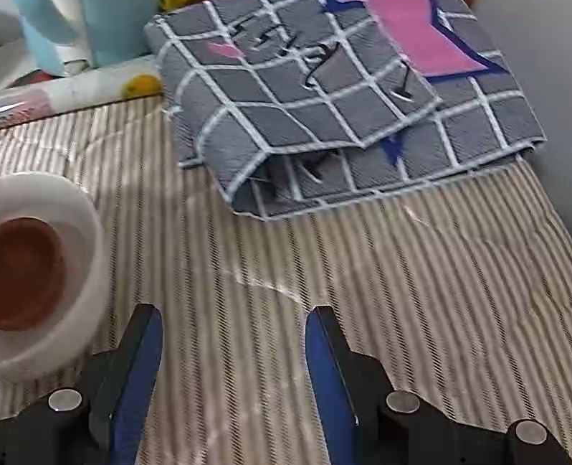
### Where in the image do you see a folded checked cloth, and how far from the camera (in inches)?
(340, 90), 12 inches

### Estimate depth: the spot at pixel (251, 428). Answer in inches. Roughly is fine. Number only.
8

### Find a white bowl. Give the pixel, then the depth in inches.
(75, 234), 9 inches

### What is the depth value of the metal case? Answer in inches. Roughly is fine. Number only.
not in this picture

